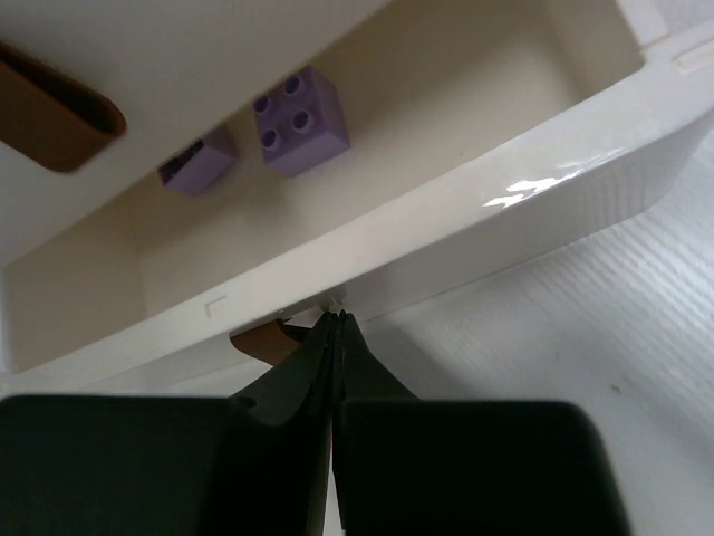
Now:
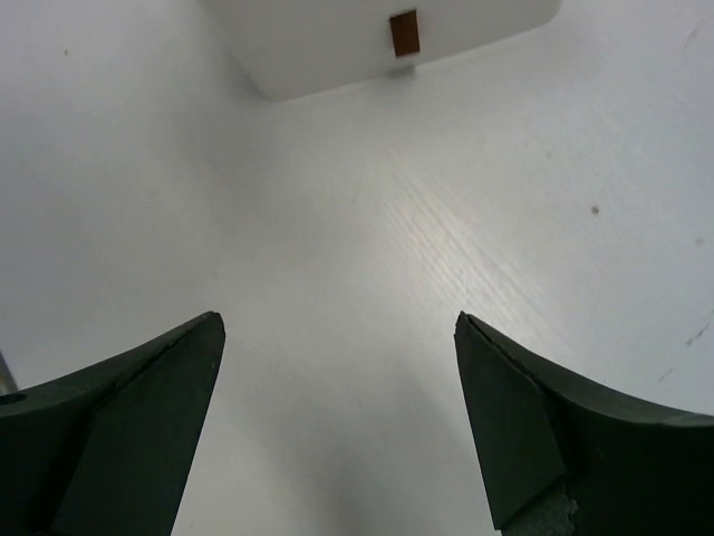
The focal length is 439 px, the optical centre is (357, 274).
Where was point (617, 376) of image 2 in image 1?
out of view
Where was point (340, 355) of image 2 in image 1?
out of view
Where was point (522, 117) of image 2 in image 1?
[544, 302]
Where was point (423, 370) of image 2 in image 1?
out of view
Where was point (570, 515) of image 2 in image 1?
on the gripper
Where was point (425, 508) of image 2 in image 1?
out of view
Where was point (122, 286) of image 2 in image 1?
out of view
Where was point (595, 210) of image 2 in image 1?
out of view
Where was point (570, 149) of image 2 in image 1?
[677, 382]
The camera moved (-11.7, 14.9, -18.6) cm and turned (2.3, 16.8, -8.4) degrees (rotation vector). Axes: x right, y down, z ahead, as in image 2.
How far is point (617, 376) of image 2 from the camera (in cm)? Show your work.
Same point in image 1: out of view, so can't triangulate
Depth ≈ 30.8 cm
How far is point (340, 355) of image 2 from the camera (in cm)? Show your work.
Same point in image 1: out of view, so can't triangulate
Depth ≈ 34.6 cm
